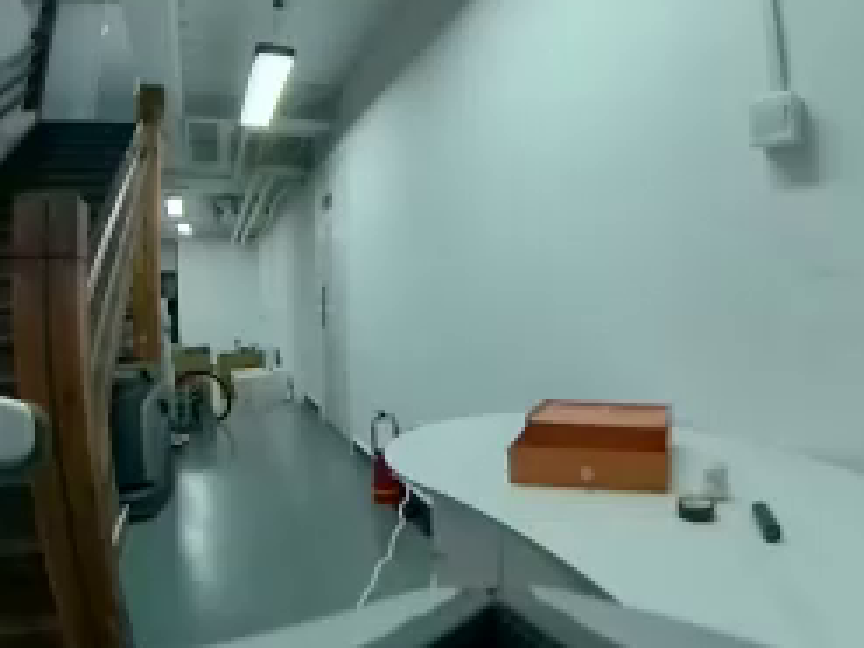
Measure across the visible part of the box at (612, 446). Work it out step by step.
Actual span ≈ 26.4 cm
Opposite edges: (512, 442), (670, 449)
Span in pixels = sqrt((670 - 512)^2 + (449 - 442)^2) = 158 px
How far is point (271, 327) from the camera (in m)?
4.749
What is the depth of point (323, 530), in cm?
222.9
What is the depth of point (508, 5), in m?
1.644
